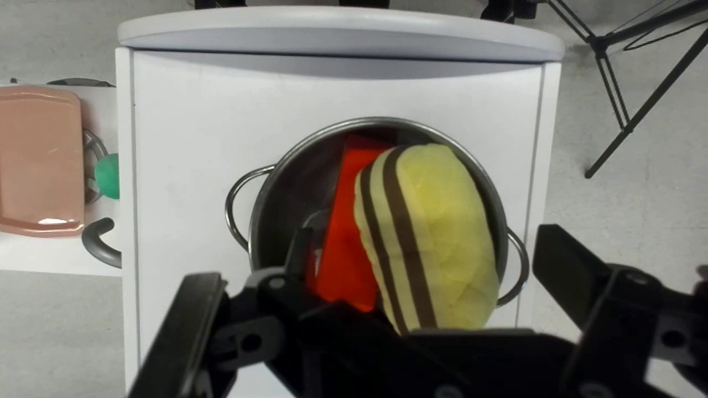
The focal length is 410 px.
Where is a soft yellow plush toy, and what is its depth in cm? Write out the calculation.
Position in the image: (418, 209)
Endpoints: (368, 258), (486, 222)
Apparent size = sqrt((486 - 368)^2 + (258 - 222)^2) = 123 px
Actual size: about 5.4 cm
Depth = focal length * actual size / apparent size = 410 * 5.4 / 123 = 18.0 cm
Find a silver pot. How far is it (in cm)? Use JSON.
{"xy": [296, 194], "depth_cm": 22.4}
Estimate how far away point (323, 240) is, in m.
0.23
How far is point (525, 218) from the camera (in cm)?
24.5
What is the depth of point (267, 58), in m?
0.24
